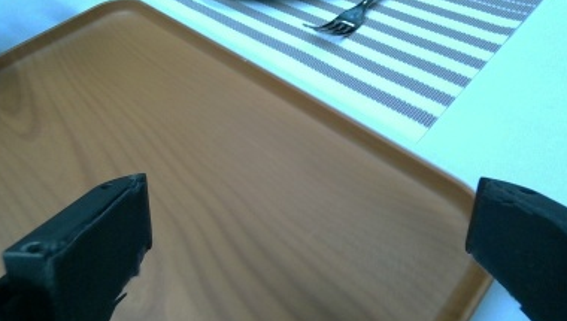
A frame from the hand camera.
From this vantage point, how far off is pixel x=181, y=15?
approximately 30.8 cm
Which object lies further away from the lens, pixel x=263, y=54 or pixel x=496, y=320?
pixel x=263, y=54
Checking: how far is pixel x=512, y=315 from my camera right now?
approximately 13.7 cm
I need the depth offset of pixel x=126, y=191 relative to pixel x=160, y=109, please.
approximately -15.4 cm
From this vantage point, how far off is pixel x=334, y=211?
approximately 17.1 cm
